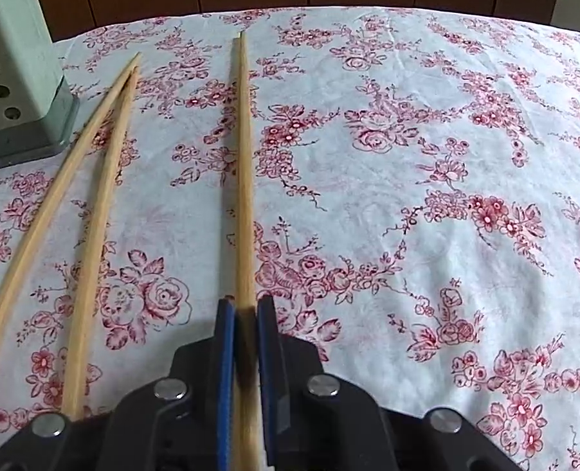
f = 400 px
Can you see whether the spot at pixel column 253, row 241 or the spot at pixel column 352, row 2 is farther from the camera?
The spot at pixel column 352, row 2 is more distant.

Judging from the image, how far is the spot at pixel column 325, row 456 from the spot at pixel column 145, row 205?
roughly 13.0 cm

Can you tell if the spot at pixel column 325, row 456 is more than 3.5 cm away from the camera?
yes

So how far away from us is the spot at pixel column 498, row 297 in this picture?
13.8 cm.

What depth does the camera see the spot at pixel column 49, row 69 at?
Maybe 17.3 cm.

